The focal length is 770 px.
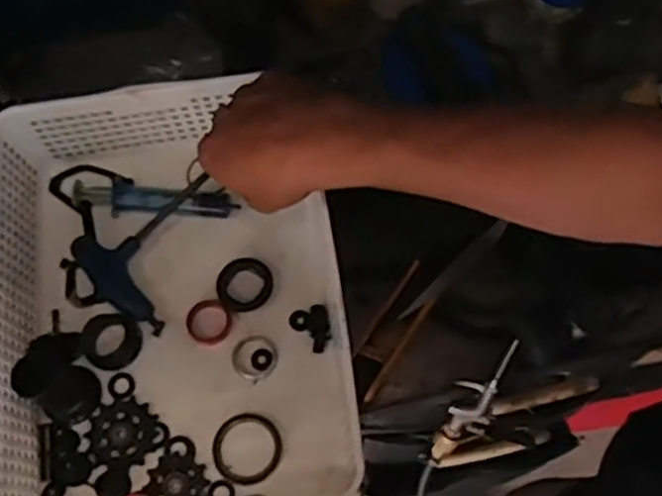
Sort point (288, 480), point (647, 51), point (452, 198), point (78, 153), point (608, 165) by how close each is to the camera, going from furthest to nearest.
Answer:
point (647, 51) > point (78, 153) > point (288, 480) > point (452, 198) > point (608, 165)

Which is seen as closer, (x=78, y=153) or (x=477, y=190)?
(x=477, y=190)

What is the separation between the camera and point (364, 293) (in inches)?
25.60

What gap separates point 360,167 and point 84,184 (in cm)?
28.9

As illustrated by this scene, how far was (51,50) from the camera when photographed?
70.6cm

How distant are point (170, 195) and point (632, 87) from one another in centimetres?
42.8

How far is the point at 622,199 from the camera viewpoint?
1.429 feet

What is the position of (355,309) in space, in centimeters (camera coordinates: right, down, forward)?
(2.0, 5.1, 64.5)

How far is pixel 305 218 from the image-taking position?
2.092 feet

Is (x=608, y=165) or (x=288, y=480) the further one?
(x=288, y=480)

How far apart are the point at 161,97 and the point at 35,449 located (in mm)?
282

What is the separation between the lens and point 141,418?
0.58m

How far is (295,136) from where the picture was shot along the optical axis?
47.1cm

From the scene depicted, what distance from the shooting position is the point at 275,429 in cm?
57.6

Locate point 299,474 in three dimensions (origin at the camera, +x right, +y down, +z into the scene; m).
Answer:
(-0.023, 0.166, 0.565)

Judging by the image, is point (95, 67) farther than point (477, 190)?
Yes

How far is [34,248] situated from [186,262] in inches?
5.04

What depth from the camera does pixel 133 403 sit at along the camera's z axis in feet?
1.93

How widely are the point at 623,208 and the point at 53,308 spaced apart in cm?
43.5

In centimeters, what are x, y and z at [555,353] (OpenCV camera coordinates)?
(17.6, 8.3, 60.1)

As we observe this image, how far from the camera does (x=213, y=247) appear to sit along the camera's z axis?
0.64m

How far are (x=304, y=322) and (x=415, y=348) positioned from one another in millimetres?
96

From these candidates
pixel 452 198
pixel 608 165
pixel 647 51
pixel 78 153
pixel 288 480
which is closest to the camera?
pixel 608 165
